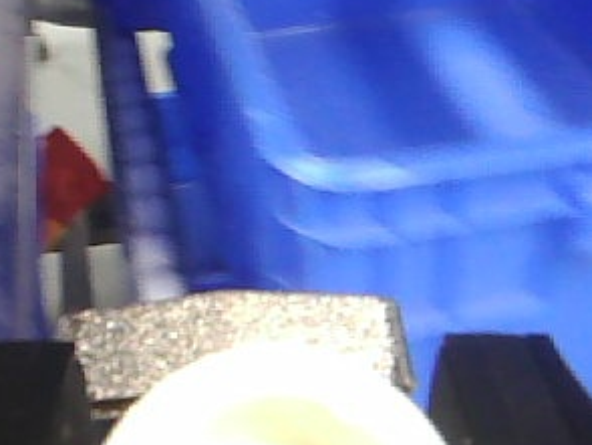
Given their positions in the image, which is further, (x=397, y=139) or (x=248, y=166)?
(x=397, y=139)

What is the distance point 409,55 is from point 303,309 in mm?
619

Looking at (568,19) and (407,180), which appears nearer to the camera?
(407,180)

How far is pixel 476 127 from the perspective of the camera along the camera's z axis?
0.66 meters

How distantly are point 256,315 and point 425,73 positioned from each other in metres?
0.60

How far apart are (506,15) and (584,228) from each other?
0.42m

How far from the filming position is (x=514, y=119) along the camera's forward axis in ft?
2.17

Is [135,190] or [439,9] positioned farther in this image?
[439,9]

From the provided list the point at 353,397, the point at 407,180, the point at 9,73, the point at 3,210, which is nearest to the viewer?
the point at 353,397

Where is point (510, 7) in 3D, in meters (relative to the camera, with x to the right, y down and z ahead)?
(0.170, -0.171, 0.785)

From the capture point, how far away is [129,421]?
10.4 centimetres

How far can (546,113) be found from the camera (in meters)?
0.66

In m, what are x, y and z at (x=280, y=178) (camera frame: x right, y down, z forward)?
(-0.006, -0.016, 0.360)

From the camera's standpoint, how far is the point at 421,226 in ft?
1.22

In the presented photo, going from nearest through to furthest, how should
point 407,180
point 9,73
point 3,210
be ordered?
point 407,180 < point 3,210 < point 9,73

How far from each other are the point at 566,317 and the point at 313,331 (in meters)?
0.32

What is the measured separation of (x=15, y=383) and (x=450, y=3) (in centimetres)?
71.5

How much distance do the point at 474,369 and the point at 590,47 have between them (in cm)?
65.1

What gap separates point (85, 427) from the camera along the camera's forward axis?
0.11 m

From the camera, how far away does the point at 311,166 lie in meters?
0.36

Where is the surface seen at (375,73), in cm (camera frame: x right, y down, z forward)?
(5.8, -10.8, 71.7)

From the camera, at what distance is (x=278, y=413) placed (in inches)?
4.27

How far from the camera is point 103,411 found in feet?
0.38
